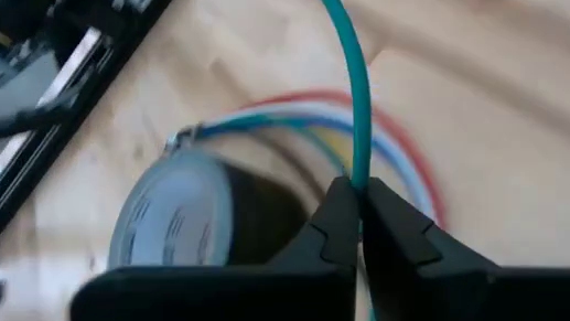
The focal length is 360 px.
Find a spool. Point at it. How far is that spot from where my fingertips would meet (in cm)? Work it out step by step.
Where the fingertips would meet: pixel (359, 195), depth ≈ 10.9 cm
Spool: pixel (185, 201), depth ≈ 23.0 cm
Forward = object depth - fingertip depth = 23.0 - 10.9 = 12.1 cm
Right of the fingertips ≈ -10.1 cm
Down from the fingertips ≈ 2.5 cm
Straight-line distance = √(forward² + right² + down²) = √(12.1² + (-10.1)² + 2.5²) = 16.0 cm
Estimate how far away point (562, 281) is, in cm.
3.4
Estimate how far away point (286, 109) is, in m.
0.274
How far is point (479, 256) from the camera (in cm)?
6.3
